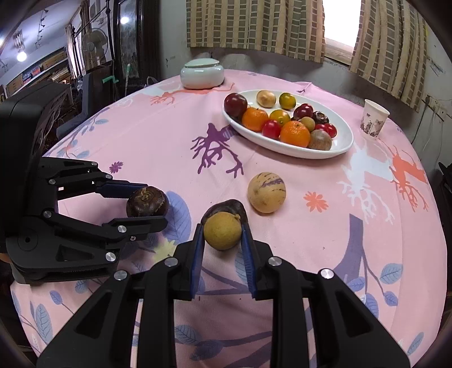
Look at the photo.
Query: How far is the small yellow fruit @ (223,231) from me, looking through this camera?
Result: about 10.4 centimeters
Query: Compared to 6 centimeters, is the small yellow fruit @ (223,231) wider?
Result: no
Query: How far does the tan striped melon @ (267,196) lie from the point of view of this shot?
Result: about 15.9 centimeters
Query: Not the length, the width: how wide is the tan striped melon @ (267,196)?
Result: about 3.9 centimeters
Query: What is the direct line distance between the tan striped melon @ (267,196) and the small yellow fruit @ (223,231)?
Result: about 7.1 centimeters
